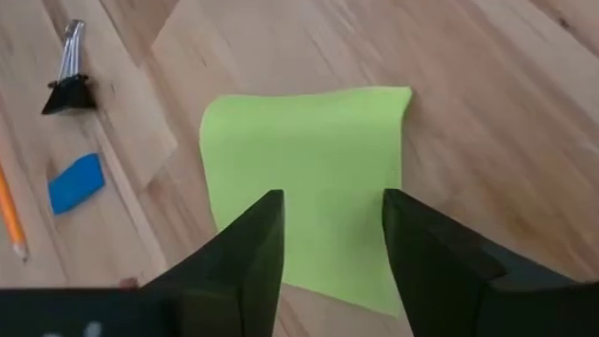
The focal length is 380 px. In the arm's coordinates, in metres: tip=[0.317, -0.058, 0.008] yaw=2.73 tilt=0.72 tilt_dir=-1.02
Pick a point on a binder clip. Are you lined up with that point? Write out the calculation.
Binder clip: pixel (71, 96)
Where the gripper would land, going straight down: (368, 197)
Gap right in the picture ≈ -0.170 m
Gap up in the picture ≈ 0.045 m
Picture right, in the arm's axes = (cos(yaw), sin(yaw)) = (cos(2.73), sin(2.73)) = (-0.916, 0.400)
Picture up, in the arm's axes = (-sin(yaw), cos(yaw)) = (-0.400, -0.916)
Move = gap right · picture right + gap up · picture up = -0.170 · (-0.916, 0.400) + 0.045 · (-0.400, -0.916) = (0.138, -0.109) m
Target = tip + move = (0.317, -0.058) + (0.138, -0.109) = (0.455, -0.167) m
Distance to move = √(0.138² + (-0.109)²) = 0.176 m
Lined up (within 0.02 m)? 0.176 ≥ 0.02, so no
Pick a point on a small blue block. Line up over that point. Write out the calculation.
Small blue block: pixel (79, 180)
Where the gripper would land, going straight down: (368, 197)
Gap right in the picture ≈ -0.176 m
Gap up in the picture ≈ -0.002 m
Picture right, in the arm's axes = (cos(yaw), sin(yaw)) = (cos(2.73), sin(2.73)) = (-0.916, 0.400)
Picture up, in the arm's axes = (-sin(yaw), cos(yaw)) = (-0.400, -0.916)
Move = gap right · picture right + gap up · picture up = -0.176 · (-0.916, 0.400) + (-0.002) · (-0.400, -0.916) = (0.162, -0.069) m
Target = tip + move = (0.317, -0.058) + (0.162, -0.069) = (0.479, -0.127) m
Distance to move = √(0.162² + (-0.069)²) = 0.176 m
Lined up already (within 0.02 m)? 0.176 ≥ 0.02, so no
